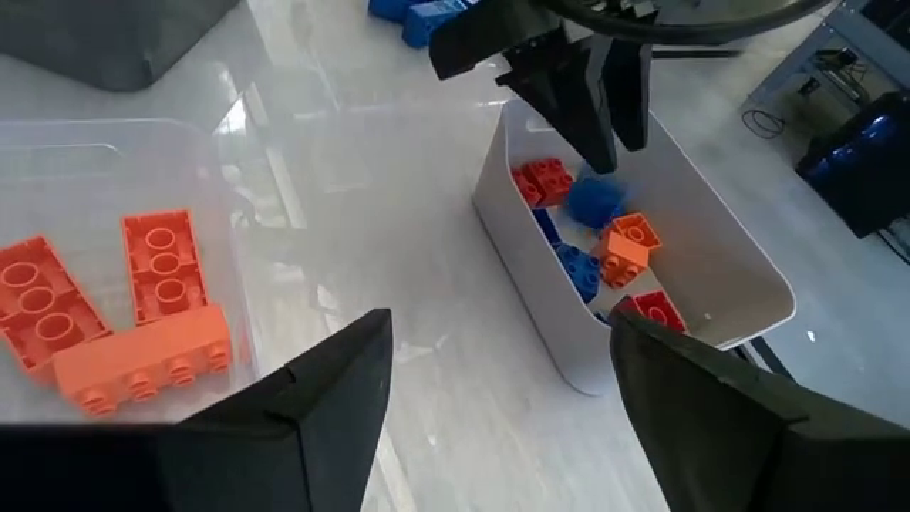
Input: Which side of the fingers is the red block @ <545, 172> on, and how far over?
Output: Right 6.0 centimeters.
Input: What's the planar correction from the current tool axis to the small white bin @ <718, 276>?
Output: Right 17.5 centimeters, down 7.2 centimeters.
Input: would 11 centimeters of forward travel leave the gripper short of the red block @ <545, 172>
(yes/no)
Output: Yes.
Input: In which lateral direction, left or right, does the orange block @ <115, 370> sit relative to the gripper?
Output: Left.
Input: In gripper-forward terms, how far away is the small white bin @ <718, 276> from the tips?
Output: 20.3 centimeters.
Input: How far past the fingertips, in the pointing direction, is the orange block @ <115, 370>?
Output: 6.1 centimeters.
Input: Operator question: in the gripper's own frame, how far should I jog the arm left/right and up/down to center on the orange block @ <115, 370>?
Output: Left 14.8 centimeters, down 5.3 centimeters.
